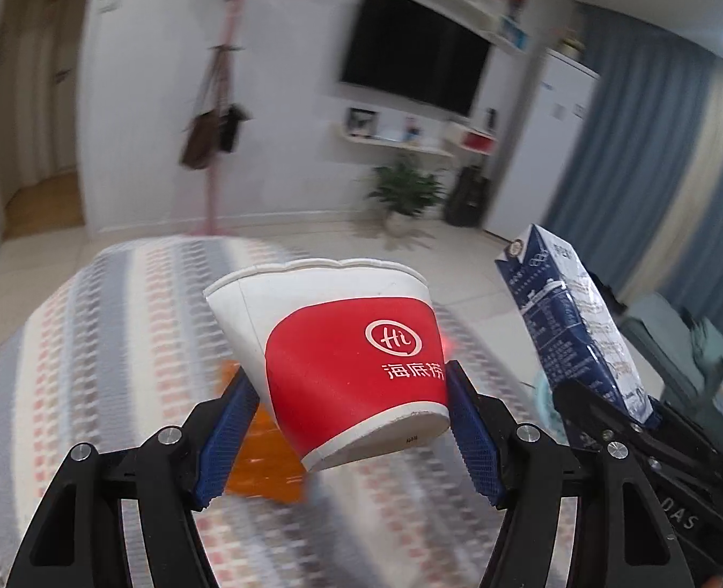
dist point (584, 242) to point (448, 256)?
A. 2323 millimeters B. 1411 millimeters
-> B. 1411 millimeters
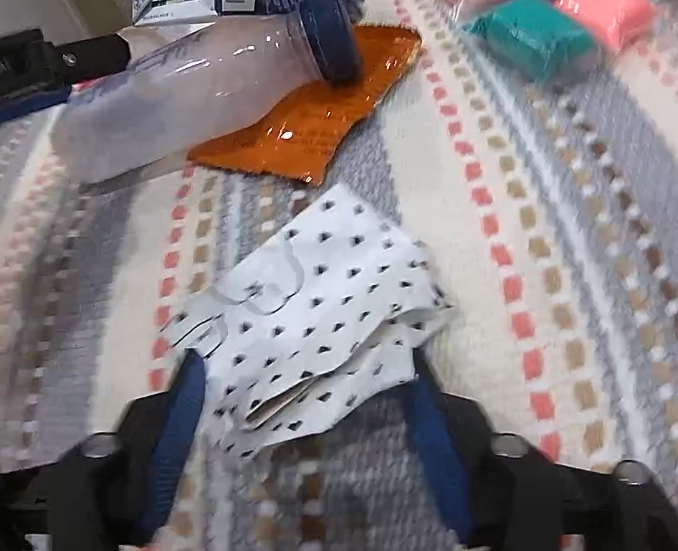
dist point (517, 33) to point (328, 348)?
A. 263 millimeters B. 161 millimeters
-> B. 161 millimeters
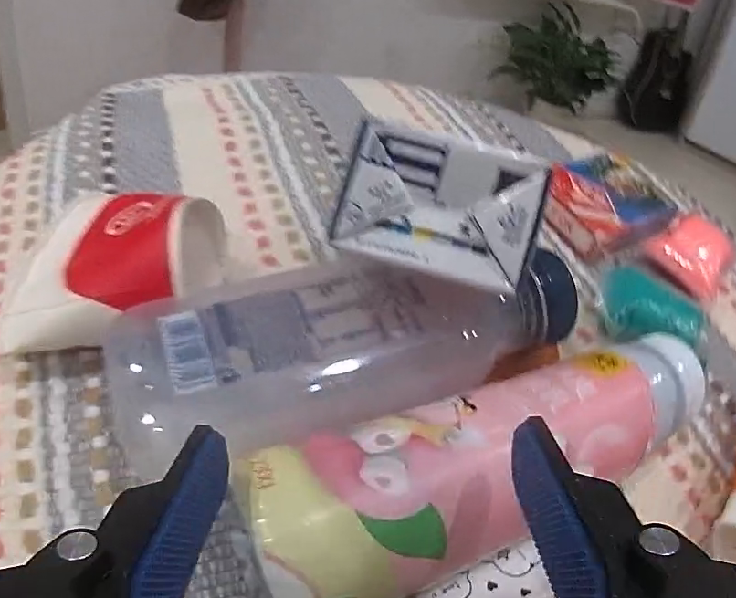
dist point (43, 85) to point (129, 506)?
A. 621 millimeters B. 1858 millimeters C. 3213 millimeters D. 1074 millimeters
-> B. 1858 millimeters
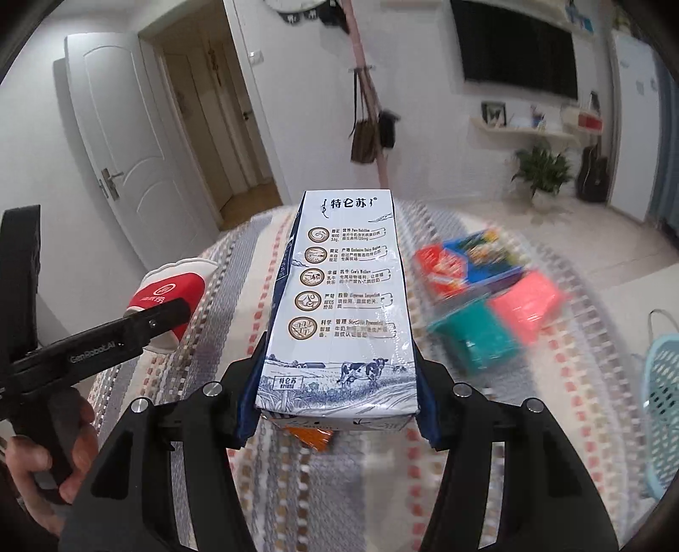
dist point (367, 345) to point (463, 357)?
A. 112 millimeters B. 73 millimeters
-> A. 112 millimeters
